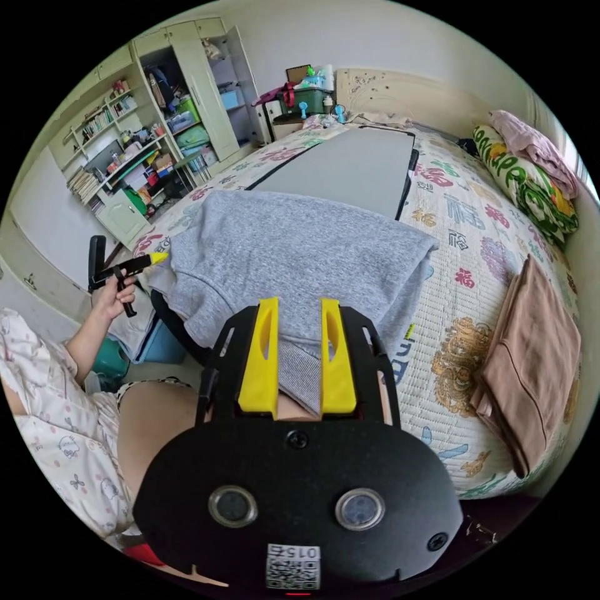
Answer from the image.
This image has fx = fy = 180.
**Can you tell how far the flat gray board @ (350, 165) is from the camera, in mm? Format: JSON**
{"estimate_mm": 664}

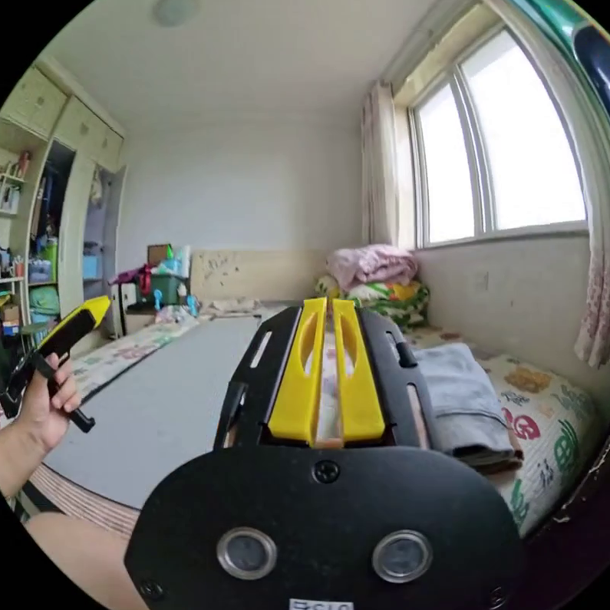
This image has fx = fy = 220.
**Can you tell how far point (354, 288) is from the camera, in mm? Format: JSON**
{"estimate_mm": 1470}

